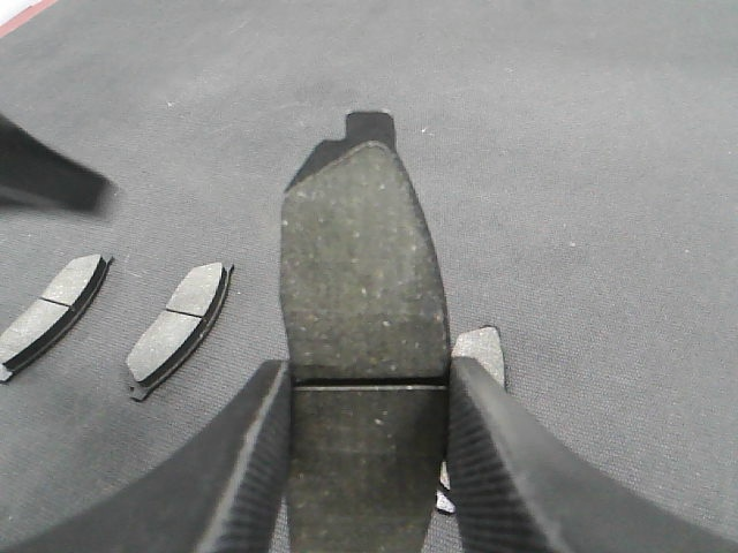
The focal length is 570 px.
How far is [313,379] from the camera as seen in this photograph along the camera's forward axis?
120mm

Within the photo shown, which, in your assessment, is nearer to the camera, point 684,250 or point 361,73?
point 684,250

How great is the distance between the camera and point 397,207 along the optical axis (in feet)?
0.382

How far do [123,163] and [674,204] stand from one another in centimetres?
47.3

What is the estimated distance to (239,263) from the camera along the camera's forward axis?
43.4 centimetres

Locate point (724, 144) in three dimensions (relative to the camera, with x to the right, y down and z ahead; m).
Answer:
(0.281, -0.089, 0.453)

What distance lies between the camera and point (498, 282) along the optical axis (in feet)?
1.276

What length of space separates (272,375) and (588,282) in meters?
0.318

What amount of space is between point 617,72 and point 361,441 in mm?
527

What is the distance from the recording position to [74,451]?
1.143ft

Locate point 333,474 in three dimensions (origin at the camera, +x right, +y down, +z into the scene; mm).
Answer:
(-7, 46, 123)

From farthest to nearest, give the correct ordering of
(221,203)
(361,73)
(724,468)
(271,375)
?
1. (361,73)
2. (221,203)
3. (724,468)
4. (271,375)

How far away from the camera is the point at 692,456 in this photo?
0.297 meters

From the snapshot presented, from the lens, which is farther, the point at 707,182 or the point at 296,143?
the point at 296,143

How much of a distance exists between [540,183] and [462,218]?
7.1 cm

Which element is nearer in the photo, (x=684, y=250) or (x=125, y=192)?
(x=684, y=250)

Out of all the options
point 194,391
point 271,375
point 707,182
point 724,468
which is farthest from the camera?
point 707,182

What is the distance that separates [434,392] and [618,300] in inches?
11.30

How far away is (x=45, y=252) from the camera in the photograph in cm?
47.4

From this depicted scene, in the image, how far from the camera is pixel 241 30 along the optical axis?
706mm

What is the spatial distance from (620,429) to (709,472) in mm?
44

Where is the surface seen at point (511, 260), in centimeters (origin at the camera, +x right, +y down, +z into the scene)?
(10.1, 0.3, 40.1)

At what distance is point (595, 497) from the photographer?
7.0 centimetres
